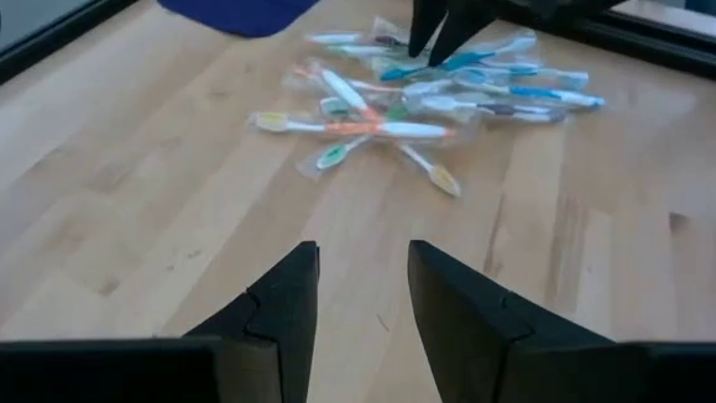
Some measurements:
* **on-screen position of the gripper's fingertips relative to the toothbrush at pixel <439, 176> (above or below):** Below.
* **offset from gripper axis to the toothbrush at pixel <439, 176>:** 9 cm to the right, 6 cm down.
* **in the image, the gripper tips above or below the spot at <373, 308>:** Above.
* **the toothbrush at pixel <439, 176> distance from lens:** 36 cm.
